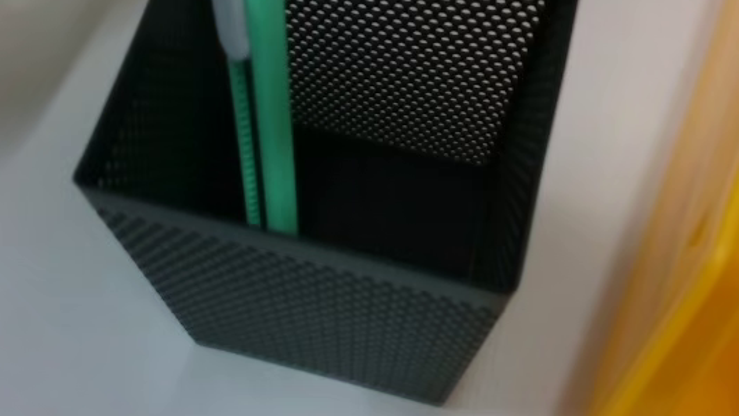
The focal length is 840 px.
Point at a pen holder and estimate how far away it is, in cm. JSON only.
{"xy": [301, 294], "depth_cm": 15.7}
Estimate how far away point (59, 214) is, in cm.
24.7
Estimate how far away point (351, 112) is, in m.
0.232
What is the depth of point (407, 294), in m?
0.139
